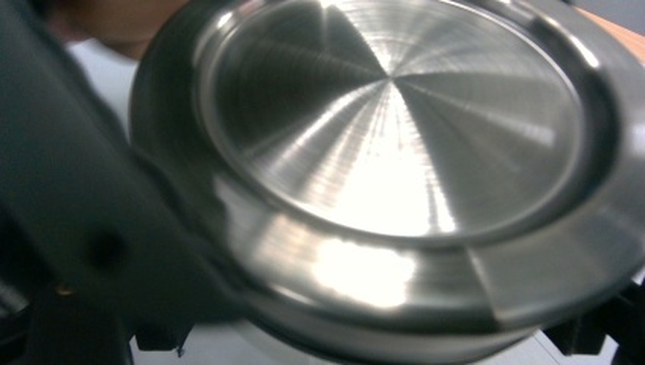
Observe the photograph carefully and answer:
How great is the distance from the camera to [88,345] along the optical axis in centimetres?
5.6

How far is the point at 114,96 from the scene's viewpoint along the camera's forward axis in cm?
30.3
